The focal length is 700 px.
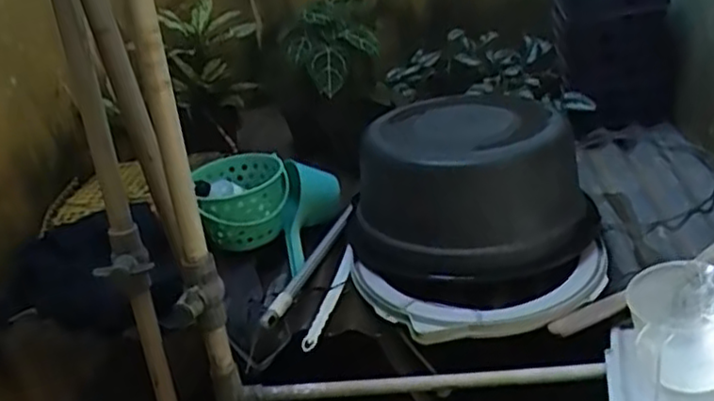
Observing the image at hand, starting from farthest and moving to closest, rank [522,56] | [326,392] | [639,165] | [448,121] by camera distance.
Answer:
1. [522,56]
2. [639,165]
3. [448,121]
4. [326,392]

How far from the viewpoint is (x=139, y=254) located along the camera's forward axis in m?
1.04

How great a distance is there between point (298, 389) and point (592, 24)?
39.80 inches

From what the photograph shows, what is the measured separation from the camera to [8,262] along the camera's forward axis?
1.28 metres

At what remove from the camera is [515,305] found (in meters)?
1.05

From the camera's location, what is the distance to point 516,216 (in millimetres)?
1070

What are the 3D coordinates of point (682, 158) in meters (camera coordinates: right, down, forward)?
(0.650, -0.084, 1.406)

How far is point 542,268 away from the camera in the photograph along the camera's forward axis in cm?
108.0

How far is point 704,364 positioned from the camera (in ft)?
2.92

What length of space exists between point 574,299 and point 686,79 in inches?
29.87

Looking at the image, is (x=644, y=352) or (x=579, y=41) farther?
(x=579, y=41)

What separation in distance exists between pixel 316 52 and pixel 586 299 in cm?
80.7

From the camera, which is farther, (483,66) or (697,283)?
(483,66)

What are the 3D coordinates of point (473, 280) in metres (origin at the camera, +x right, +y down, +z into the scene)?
(0.181, 0.124, 1.094)

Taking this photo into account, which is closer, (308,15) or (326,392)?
(326,392)

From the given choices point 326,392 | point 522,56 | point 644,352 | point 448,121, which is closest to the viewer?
point 644,352

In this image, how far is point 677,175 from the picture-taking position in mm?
1367

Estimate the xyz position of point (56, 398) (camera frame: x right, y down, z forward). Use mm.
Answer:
(-672, 443, 1573)

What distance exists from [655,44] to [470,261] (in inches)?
30.44

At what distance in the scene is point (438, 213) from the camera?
1.11 meters

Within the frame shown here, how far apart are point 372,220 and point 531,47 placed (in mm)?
811

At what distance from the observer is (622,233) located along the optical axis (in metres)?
1.21

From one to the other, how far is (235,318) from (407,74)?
2.885 feet
